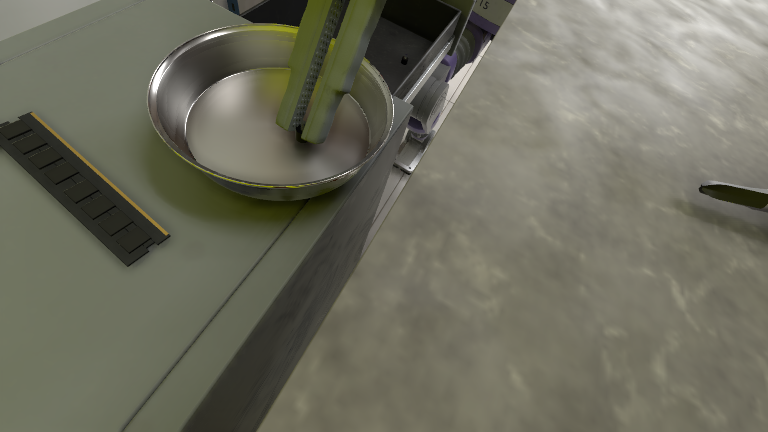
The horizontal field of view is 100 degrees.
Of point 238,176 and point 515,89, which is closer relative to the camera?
point 515,89

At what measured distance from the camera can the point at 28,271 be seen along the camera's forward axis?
168 millimetres

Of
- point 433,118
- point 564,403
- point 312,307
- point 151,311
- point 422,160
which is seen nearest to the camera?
point 564,403

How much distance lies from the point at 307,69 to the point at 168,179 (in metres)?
0.114

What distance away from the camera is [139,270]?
179mm

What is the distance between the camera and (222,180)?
7.24 inches

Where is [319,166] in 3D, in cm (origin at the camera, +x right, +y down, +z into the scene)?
(-4.5, -3.4, 22.4)

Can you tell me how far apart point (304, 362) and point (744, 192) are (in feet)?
0.404

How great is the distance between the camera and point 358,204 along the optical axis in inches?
11.20

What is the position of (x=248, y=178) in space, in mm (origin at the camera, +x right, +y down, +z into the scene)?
(-87, -24, 208)

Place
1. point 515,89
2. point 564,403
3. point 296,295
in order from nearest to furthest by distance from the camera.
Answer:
1. point 564,403
2. point 515,89
3. point 296,295

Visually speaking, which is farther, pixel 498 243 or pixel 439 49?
pixel 439 49

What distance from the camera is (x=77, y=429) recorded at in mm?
142

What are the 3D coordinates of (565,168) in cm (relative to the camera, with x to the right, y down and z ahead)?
(5.4, -1.4, 9.6)

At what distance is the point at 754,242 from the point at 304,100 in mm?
217

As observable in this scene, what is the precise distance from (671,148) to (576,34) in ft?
0.213

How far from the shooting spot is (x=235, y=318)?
177 millimetres

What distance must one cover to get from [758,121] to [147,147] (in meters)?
0.326

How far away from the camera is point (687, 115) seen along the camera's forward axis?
126 millimetres

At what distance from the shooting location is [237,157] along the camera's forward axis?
0.704 feet

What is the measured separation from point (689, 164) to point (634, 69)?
0.051 m

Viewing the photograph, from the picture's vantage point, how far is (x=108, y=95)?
233mm

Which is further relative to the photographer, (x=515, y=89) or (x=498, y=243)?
(x=515, y=89)
